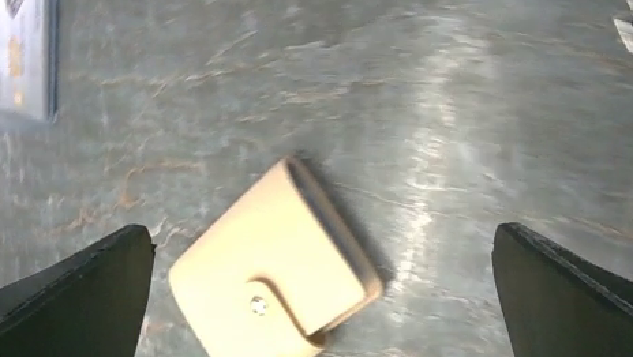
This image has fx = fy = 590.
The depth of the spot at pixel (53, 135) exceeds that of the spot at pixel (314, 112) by 114 millimeters.
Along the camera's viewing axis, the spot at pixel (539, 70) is 221 millimeters out.
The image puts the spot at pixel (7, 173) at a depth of 430 millimeters.
